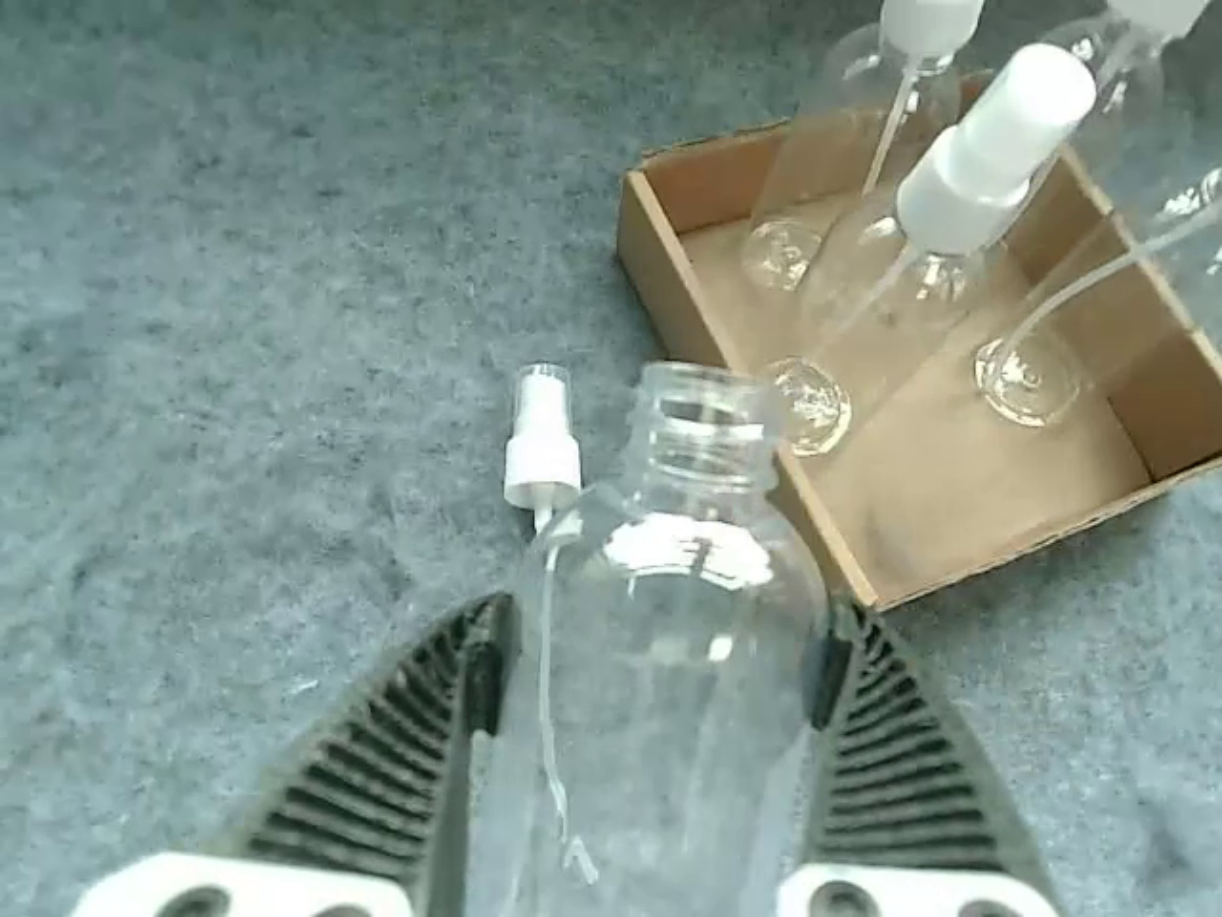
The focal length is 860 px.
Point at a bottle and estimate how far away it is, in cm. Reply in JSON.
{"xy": [888, 287], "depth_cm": 21.4}
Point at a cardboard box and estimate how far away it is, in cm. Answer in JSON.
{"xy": [940, 491], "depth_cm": 28.6}
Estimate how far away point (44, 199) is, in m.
0.280
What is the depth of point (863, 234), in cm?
21.3
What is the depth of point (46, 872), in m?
0.210
